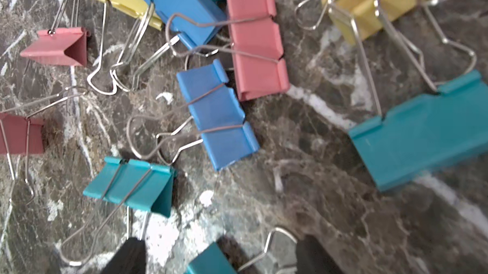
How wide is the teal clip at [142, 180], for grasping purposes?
about 1.1 inches
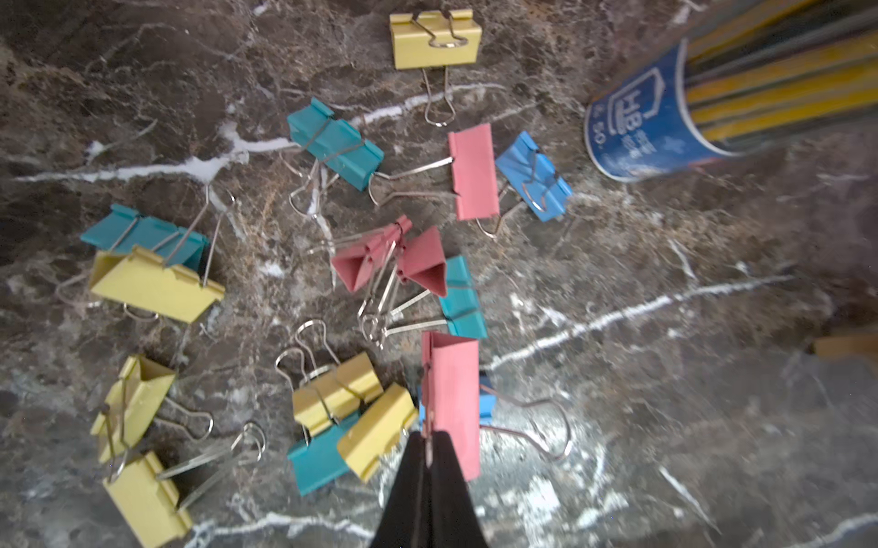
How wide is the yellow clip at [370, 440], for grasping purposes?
about 1.1 inches
